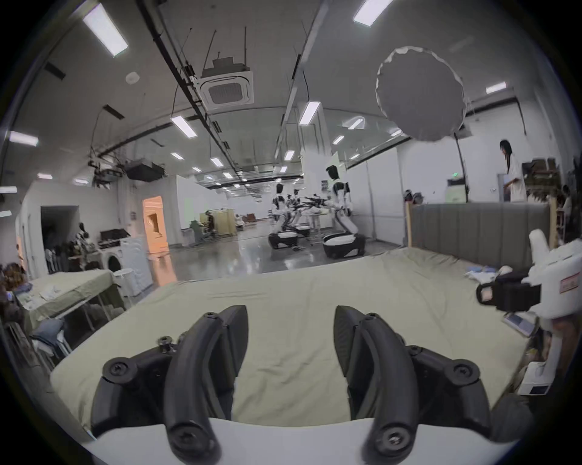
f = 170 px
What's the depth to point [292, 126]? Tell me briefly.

Around 6.57 meters.

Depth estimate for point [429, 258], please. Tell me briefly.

Around 0.88 meters.

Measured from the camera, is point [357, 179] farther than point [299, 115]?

no

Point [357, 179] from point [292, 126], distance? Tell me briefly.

The distance is about 4.55 meters.

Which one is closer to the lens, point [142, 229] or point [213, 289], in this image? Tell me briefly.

Point [213, 289] is in front.

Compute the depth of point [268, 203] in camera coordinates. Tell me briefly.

It's about 8.33 meters away.

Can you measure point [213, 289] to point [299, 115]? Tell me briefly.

About 7.30 meters.

